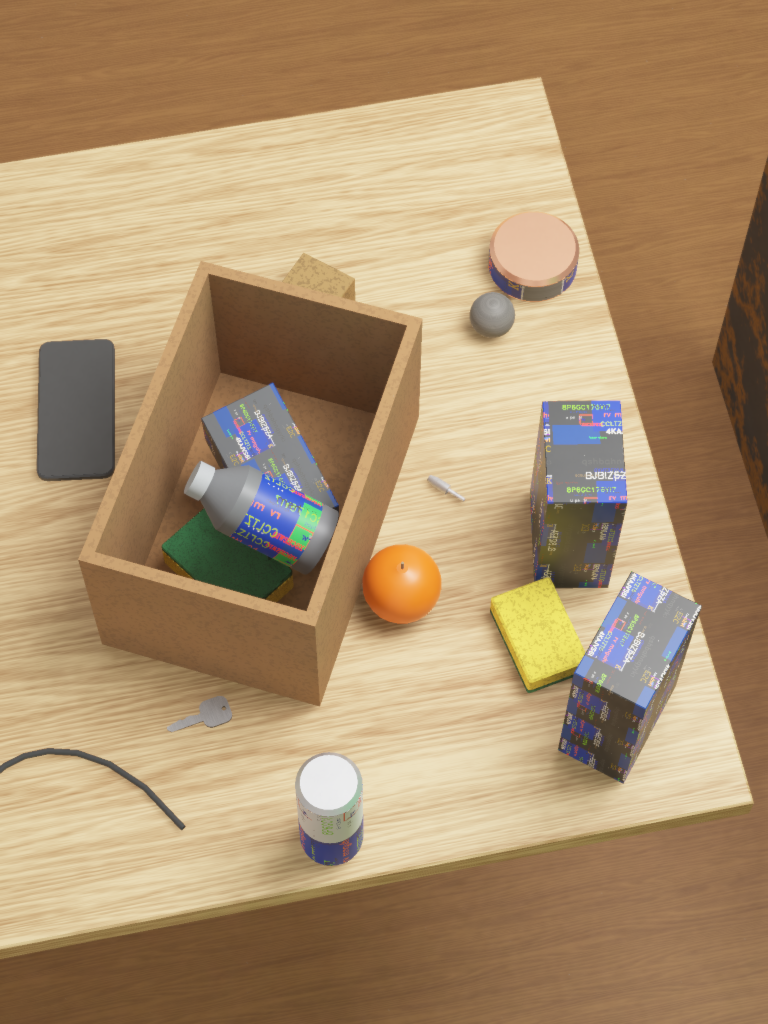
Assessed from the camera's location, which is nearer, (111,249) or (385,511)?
(385,511)

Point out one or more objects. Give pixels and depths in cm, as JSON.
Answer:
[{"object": "sponge", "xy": [224, 561], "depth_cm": 187.8}, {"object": "plug", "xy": [443, 487], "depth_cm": 194.2}]

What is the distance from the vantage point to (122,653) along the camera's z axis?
6.158ft

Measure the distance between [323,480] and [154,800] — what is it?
1.000ft

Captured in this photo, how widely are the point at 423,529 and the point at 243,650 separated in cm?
22.9

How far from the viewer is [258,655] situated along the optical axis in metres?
1.794

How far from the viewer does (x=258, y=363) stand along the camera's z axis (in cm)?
196.6

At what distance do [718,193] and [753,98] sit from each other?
171mm

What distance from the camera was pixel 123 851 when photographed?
1.796 m

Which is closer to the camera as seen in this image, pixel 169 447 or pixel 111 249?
pixel 169 447

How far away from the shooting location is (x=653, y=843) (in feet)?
8.176

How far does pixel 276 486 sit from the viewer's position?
1.761m

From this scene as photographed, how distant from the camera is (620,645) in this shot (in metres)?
1.696

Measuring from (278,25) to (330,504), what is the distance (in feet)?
4.588

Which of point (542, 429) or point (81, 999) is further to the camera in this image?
point (81, 999)

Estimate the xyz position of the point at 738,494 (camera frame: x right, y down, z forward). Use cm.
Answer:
(44.5, -2.2, 269.9)

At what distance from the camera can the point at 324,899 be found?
2.460 metres

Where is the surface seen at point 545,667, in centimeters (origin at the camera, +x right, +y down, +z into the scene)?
(13.8, 13.3, 184.3)
